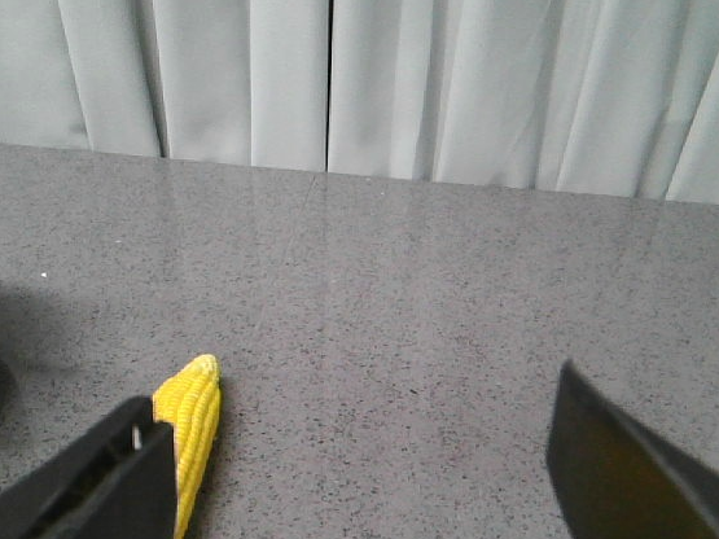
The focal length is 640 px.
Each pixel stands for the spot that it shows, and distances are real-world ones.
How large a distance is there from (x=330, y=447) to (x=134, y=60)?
0.515 m

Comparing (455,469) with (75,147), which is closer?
(455,469)

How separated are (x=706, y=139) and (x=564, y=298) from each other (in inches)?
11.51

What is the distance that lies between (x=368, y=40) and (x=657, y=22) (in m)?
0.284

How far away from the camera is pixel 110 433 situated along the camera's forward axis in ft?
0.316

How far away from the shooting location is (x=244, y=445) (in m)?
0.395

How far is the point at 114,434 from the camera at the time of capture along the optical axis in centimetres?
9.6

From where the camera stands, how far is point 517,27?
0.647 m

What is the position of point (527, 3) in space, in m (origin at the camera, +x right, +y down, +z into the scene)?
(0.166, -0.262, 0.634)

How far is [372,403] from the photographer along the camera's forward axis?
432 millimetres

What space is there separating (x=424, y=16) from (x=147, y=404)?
0.622m

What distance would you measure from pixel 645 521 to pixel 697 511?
10 mm

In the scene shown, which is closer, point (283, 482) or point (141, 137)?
point (283, 482)

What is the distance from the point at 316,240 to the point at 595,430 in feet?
1.727

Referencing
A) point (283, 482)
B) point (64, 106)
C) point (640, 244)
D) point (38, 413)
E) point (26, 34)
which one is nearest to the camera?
point (283, 482)

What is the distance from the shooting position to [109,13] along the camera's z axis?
0.674 m

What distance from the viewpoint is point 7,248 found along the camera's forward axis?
0.572 m

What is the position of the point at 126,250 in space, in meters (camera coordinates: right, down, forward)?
(-0.213, -0.017, 0.580)

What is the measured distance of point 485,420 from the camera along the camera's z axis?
1.395ft

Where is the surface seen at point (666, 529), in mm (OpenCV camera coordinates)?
(37, 31, 78)

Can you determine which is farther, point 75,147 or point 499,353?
point 75,147

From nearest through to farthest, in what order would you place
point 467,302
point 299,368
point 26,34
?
point 299,368 → point 467,302 → point 26,34

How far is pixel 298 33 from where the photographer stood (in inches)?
26.24
